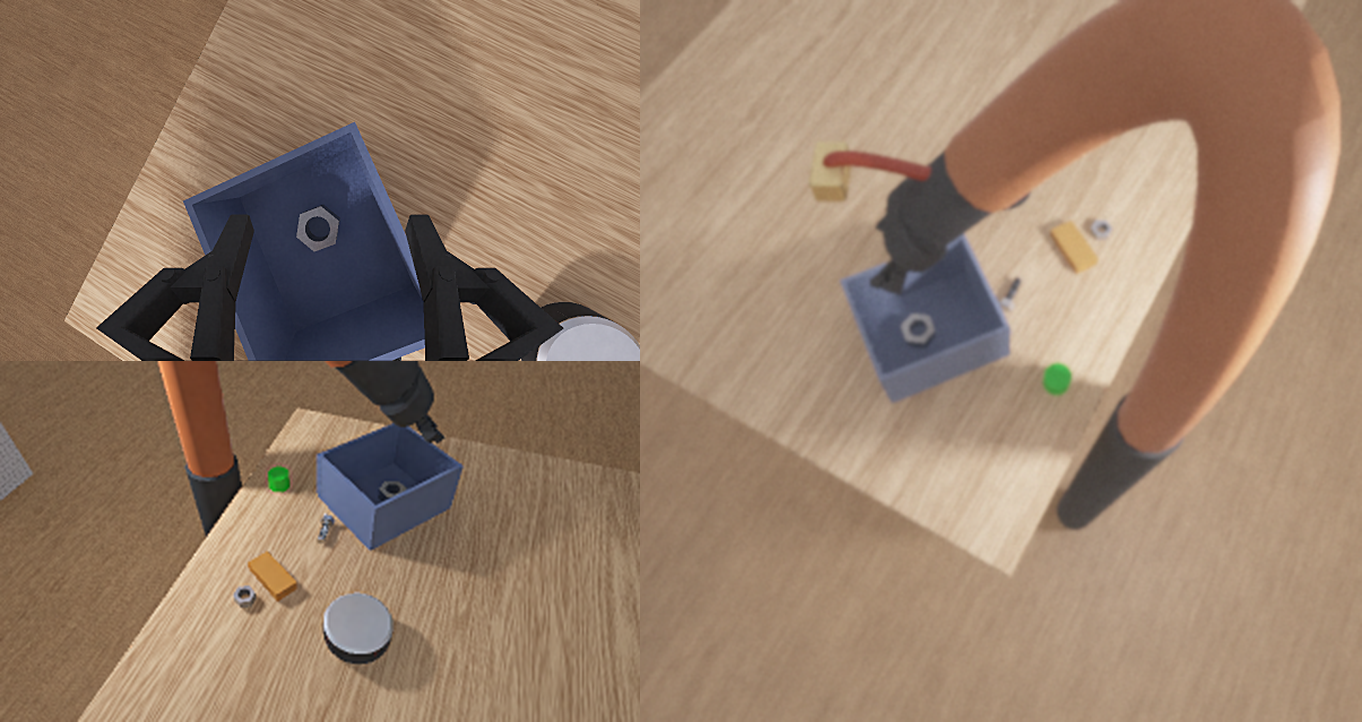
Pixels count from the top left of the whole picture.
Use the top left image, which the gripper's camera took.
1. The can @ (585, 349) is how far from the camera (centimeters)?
21.3 cm
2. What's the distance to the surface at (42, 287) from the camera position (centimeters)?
124.4 cm
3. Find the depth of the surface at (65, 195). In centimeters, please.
122.8 cm
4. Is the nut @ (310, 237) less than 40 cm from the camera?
Yes
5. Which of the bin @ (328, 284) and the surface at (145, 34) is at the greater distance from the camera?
The surface at (145, 34)
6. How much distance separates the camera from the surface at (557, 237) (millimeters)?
247 mm
